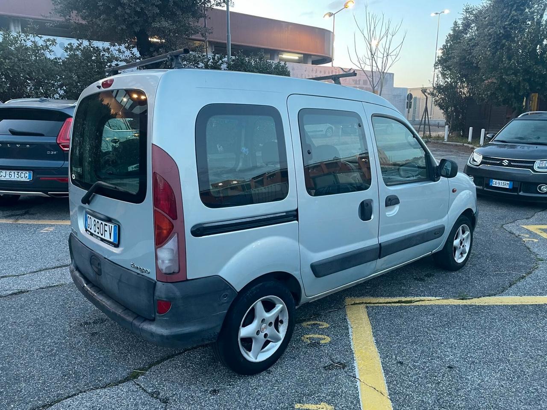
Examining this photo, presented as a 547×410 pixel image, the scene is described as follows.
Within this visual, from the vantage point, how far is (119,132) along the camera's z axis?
2.44 metres

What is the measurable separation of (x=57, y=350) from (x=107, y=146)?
1459mm

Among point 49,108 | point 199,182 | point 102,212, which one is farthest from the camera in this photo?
point 49,108

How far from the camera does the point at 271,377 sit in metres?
2.54

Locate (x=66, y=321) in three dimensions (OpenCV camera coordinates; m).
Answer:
(-1.63, 0.92, 3.15)

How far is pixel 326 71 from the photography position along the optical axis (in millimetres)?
33031

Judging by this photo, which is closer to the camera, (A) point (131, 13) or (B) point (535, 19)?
(A) point (131, 13)

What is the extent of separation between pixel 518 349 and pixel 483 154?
5655 millimetres

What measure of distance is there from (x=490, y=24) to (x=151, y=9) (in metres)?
13.8

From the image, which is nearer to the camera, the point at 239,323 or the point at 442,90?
the point at 239,323

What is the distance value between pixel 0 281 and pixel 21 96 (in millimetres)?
9405

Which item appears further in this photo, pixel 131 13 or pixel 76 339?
pixel 131 13

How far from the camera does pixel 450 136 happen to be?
22859mm

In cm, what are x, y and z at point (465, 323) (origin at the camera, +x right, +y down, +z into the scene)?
(155, 96, 323)

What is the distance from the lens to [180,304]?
2.16 meters

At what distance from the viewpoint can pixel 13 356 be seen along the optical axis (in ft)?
8.84

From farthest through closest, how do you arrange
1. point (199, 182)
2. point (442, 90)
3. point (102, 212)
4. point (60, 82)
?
point (442, 90)
point (60, 82)
point (102, 212)
point (199, 182)

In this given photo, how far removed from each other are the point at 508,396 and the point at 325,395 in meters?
1.09

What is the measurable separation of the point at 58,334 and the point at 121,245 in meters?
1.14

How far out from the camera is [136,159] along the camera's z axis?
225 centimetres

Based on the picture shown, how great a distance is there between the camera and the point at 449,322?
3.26 m

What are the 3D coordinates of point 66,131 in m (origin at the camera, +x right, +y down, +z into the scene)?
(-2.87, -1.02, 5.54)

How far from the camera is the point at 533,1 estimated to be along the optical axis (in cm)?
1600
